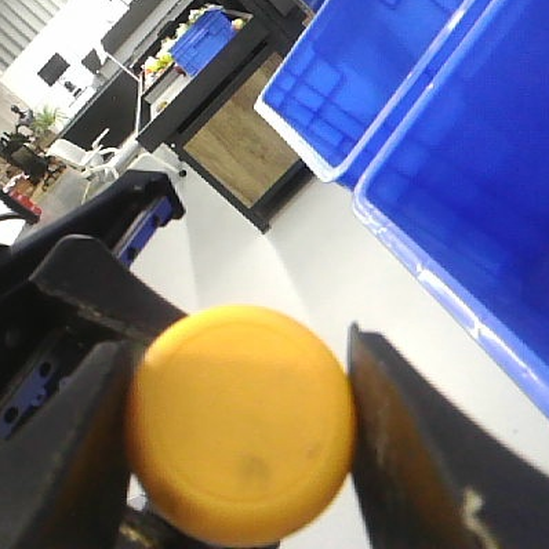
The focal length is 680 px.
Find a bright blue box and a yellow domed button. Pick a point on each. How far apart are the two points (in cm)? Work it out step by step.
Bright blue box: pixel (466, 191), depth ≈ 52.2 cm
Yellow domed button: pixel (242, 407), depth ≈ 10.6 cm
Gap in the image plane ≈ 18.6 cm
Depth gap = 52.2 - 10.6 = 41.6 cm
Distance = sqrt(gap in the image plane^2 + depth gap^2) = sqrt(18.6^2 + 41.6^2) = 45.6 cm
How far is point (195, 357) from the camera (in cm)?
11.1
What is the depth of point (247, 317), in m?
0.115
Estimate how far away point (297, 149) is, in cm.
68.7
